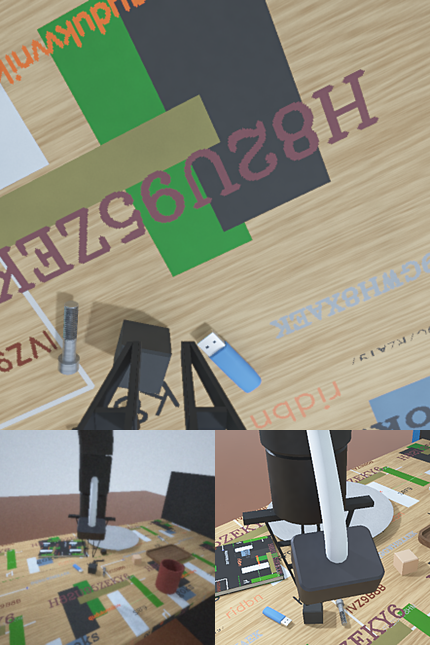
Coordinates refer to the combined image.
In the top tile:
Prompt: Along the gripper's pointing direction, would the bolt at (69, 341) lie beyond a 4.6 centimeters advance?
Response: Yes

Prompt: my fingertips and the plug at (229, 361): how far apart?
Response: 13.9 centimeters

Prompt: What depth does the camera see the cube at (151, 352) at?
Response: 23.2 centimeters

Prompt: In the wrist view, how should the gripper be shifted to sit in line with the cube at (151, 352)?
Response: Left: 0.5 centimeters; down: 6.3 centimeters

Prompt: To get my fingers lined up with the bolt at (69, 341), which way and how far do I move sideways?
Response: Left: 5.2 centimeters

